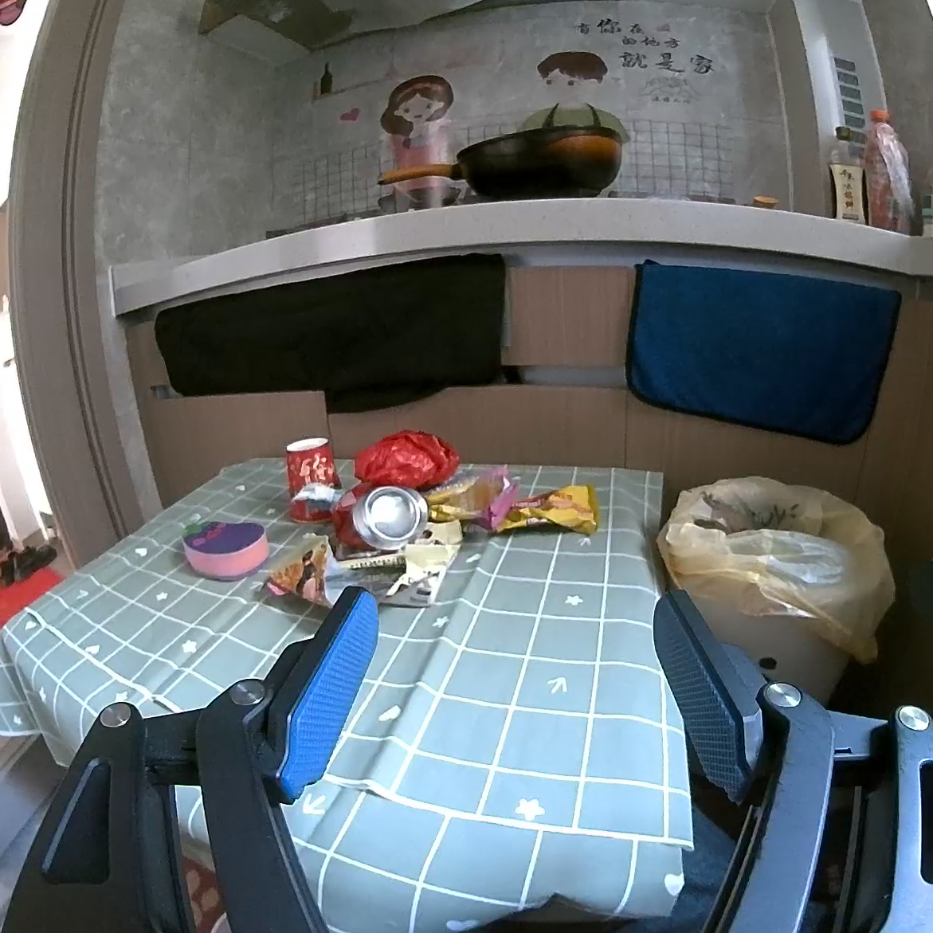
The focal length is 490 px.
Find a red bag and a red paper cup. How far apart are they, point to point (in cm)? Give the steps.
Red bag: at (407, 458), depth ≈ 48.4 cm
Red paper cup: at (310, 461), depth ≈ 49.5 cm
Gap across the image ≈ 11.2 cm
Depth gap = 49.5 - 48.4 = 1.1 cm
Distance = √(gap across the image² + depth gap²) = √(11.2² + 1.1²) = 11.3 cm
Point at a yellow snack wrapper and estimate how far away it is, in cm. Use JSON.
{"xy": [571, 508], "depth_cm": 49.0}
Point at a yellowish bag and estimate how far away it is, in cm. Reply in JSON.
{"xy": [766, 548], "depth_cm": 35.7}
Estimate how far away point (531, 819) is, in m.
0.199
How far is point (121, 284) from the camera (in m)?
0.689
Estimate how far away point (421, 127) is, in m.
1.003
